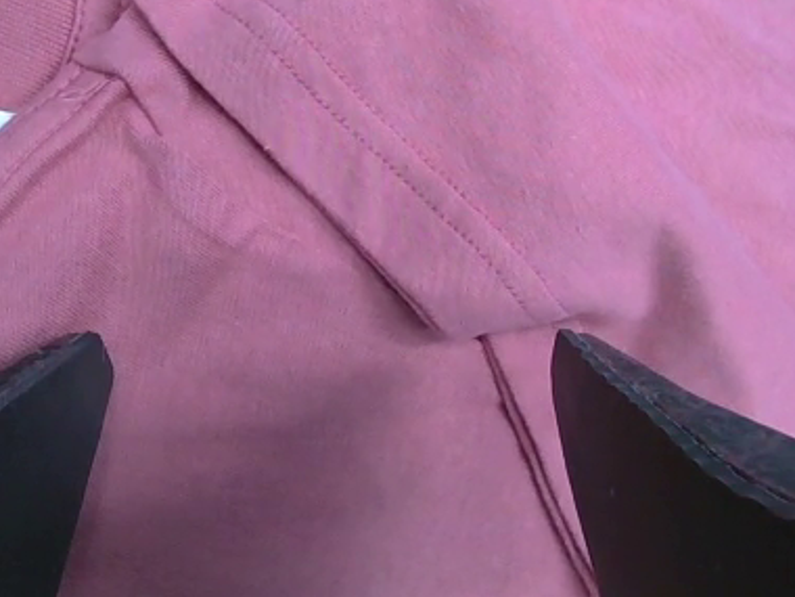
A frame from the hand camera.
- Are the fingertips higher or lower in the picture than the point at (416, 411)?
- higher
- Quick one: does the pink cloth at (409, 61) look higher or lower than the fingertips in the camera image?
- higher
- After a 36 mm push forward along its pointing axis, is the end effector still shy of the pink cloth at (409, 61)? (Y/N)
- Y
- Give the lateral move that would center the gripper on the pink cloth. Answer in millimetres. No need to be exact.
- right 16 mm
